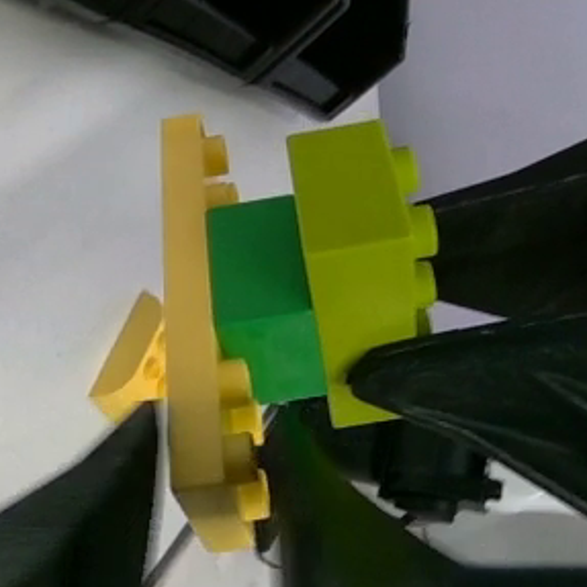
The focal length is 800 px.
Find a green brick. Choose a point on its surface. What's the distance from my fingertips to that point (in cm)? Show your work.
Where the fingertips would meet: pixel (210, 415), depth ≈ 14.9 cm
Green brick: pixel (266, 311), depth ≈ 14.3 cm
Forward = object depth − fingertip depth = 14.3 − 14.9 = -0.6 cm
Right of the fingertips ≈ 1.0 cm
Down from the fingertips ≈ -1.9 cm
Total distance = √(forward² + right² + down²) = √((-0.6)² + 1.0² + (-1.9)²) = 2.2 cm
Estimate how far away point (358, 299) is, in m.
0.142
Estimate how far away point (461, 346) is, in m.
0.151
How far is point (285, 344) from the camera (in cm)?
14.9
